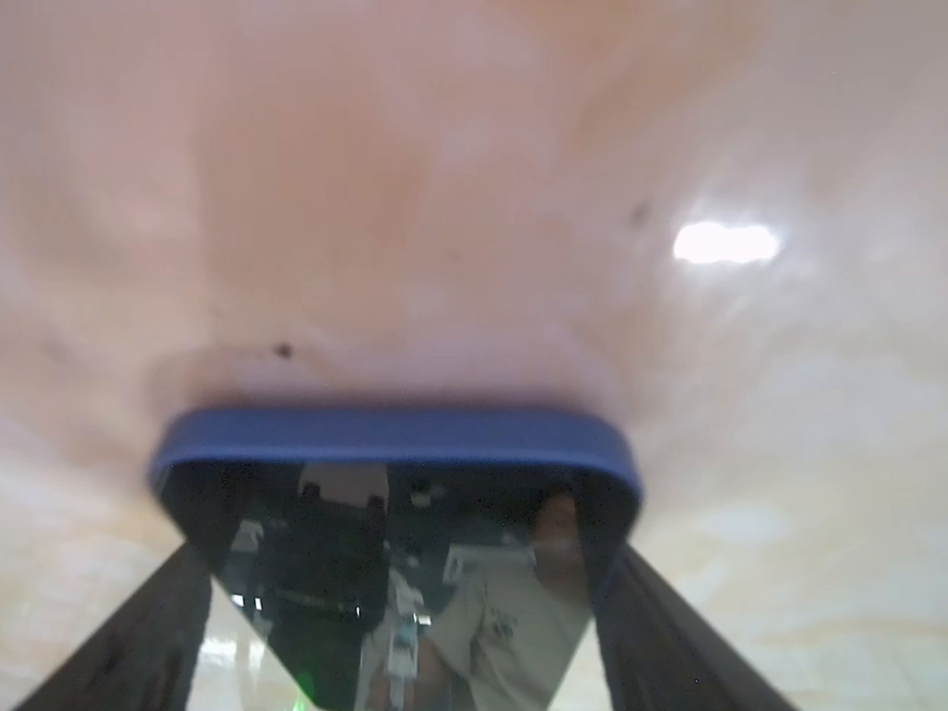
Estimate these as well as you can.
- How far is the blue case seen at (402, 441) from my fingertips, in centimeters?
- 4.1 centimeters
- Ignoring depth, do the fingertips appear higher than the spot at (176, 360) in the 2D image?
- no
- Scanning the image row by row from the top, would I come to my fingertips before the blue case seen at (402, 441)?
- no
